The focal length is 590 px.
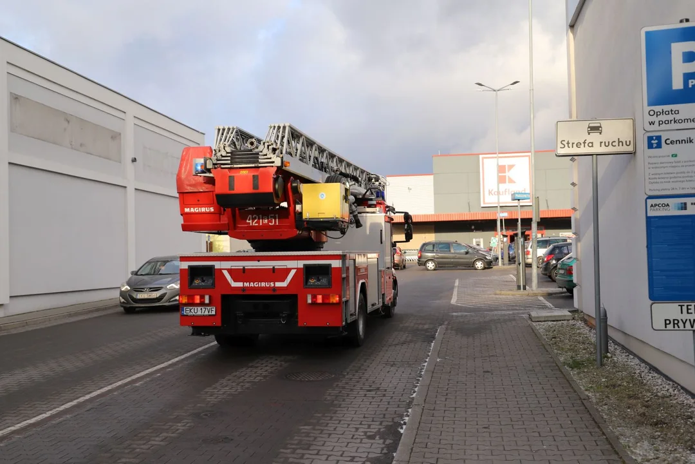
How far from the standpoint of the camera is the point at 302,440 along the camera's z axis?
513 centimetres

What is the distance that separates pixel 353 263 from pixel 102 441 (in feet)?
14.9

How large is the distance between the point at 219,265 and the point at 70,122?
12644 millimetres

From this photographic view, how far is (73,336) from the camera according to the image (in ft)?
39.8

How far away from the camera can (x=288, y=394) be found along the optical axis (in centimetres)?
675

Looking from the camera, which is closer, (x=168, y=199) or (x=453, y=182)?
(x=168, y=199)

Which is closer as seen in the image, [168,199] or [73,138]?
[73,138]

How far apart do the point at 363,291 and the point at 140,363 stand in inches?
144

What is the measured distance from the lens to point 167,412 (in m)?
6.11

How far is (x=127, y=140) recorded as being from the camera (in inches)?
842

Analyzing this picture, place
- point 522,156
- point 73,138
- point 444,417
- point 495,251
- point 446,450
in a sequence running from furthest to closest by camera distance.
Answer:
point 522,156 > point 495,251 > point 73,138 > point 444,417 > point 446,450

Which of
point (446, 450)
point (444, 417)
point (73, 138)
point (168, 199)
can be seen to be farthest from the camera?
point (168, 199)

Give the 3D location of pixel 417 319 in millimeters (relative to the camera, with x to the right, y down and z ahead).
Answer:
(1602, 2000, 13445)

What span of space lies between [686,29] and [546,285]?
18.4 m

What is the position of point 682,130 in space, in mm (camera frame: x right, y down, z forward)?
(2779, -841, 4863)

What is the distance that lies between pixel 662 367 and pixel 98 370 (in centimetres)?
733

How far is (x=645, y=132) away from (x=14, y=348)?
1077 cm

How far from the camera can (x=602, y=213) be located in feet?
30.6

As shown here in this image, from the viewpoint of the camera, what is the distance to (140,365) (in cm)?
872

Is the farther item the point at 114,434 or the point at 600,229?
the point at 600,229

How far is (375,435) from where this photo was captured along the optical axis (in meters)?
5.26

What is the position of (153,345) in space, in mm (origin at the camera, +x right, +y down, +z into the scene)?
(-3455, 2022, 10438)

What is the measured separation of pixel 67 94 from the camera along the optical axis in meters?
18.2
